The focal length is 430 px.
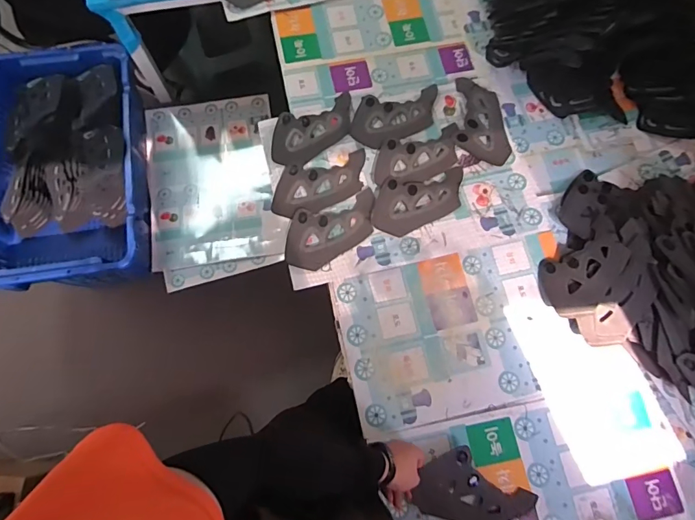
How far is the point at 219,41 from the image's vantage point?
1.695 meters

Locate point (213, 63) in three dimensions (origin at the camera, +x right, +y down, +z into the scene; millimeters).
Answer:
(-550, -807, 1754)

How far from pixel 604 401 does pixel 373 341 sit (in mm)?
482

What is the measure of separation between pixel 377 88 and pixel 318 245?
40.3 cm

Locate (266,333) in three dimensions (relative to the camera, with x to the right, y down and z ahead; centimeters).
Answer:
(-37.9, 34.5, 198.8)

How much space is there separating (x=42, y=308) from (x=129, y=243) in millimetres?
888

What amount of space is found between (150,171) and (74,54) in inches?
15.05

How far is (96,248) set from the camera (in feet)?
4.083

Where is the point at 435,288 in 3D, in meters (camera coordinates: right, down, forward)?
(0.178, 0.058, 0.866)

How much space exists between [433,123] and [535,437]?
0.682 m

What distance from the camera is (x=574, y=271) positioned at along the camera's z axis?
2.832 feet

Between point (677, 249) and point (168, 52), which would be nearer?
point (677, 249)

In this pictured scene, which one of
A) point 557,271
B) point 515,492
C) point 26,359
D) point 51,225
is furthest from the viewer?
point 26,359

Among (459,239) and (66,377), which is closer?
(459,239)

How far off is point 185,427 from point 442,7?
1878 mm

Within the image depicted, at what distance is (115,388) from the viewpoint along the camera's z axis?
1.838 m

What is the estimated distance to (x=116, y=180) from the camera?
113.1 cm

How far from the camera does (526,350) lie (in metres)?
0.856

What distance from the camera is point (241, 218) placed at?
51.46 inches

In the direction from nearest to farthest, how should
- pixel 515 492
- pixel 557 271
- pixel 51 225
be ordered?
1. pixel 515 492
2. pixel 557 271
3. pixel 51 225

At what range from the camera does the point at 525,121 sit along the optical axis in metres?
0.985

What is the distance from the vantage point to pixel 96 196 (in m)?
1.113

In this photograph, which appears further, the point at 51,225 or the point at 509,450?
the point at 51,225
